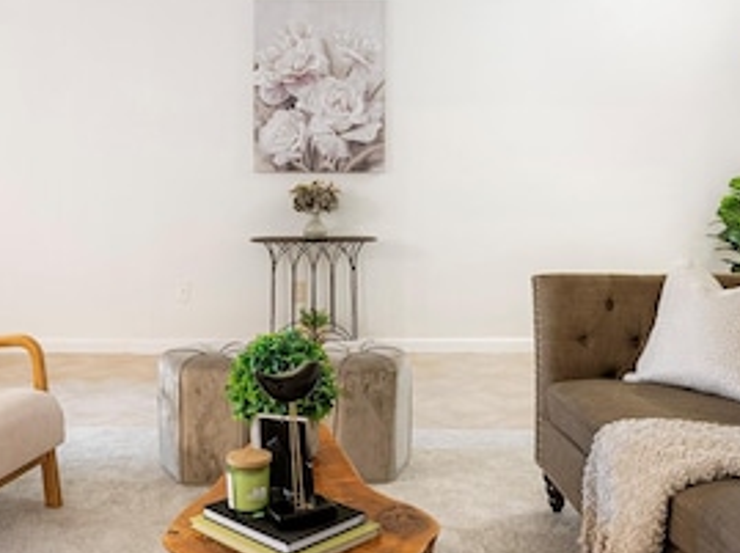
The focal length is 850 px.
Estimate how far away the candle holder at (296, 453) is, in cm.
171.3
